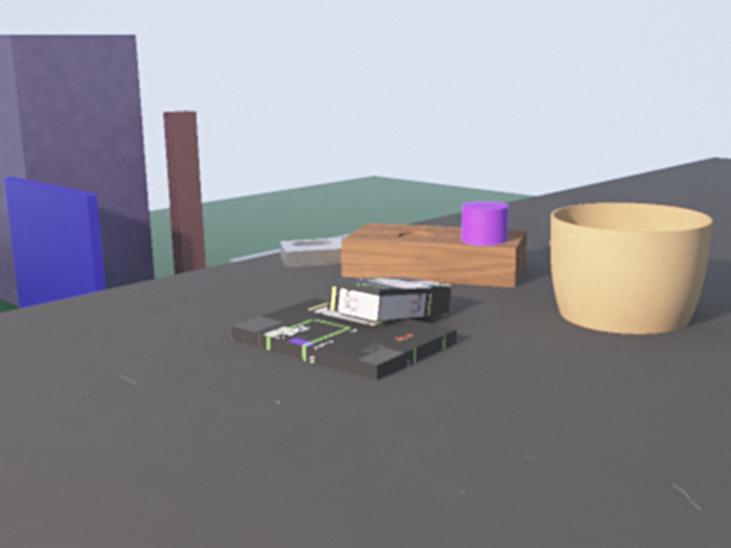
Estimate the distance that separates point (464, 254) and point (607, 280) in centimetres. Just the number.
16.6
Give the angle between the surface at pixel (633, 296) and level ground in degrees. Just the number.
82
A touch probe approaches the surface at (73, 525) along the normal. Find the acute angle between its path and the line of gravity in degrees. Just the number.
0
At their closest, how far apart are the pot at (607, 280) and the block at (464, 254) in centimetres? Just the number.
5.2
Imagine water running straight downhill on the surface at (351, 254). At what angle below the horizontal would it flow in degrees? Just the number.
90
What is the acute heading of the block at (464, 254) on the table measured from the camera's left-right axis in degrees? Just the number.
17
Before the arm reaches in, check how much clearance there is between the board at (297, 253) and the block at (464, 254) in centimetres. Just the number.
0.8
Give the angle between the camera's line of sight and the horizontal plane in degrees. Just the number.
14
